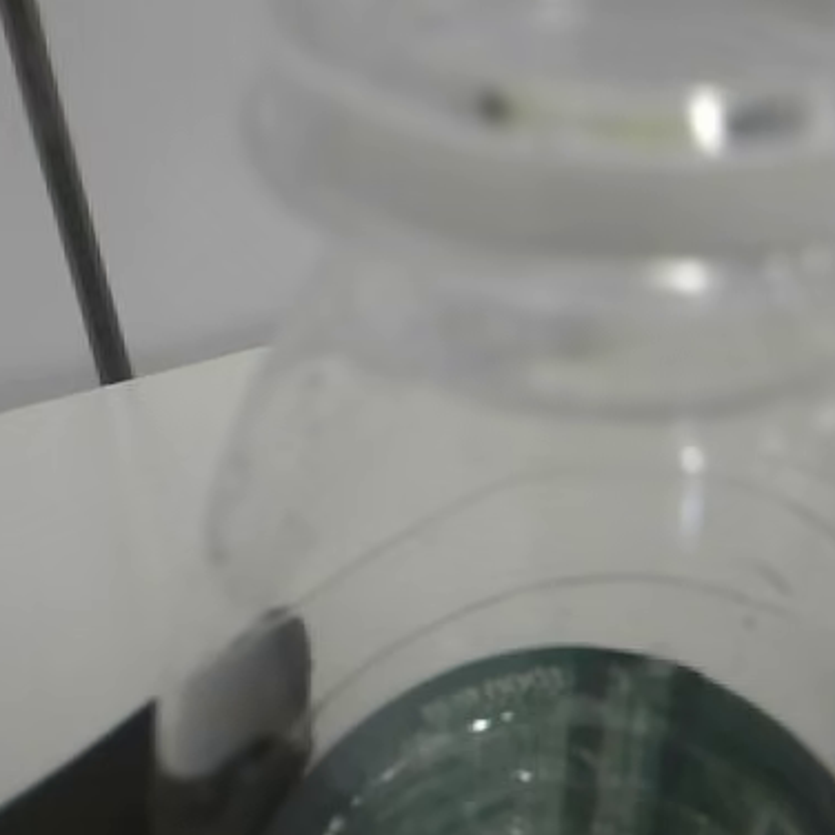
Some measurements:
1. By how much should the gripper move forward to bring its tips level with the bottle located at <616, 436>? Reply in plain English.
Along the tool axis, the bottle located at <616, 436> sits beyond the tool tip by 171 mm.
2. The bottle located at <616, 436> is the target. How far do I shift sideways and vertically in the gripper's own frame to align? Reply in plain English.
To line the gripper up with the bottle located at <616, 436> in its own frame, it should move 9 mm to the right and 50 mm down.
